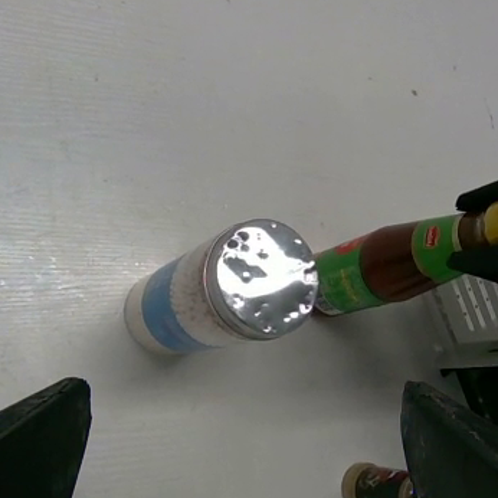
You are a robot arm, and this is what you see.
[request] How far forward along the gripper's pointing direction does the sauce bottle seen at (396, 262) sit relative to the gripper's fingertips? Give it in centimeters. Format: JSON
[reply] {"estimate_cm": 18.2}
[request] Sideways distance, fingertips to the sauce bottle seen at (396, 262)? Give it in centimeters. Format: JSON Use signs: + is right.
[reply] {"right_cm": 9.0}
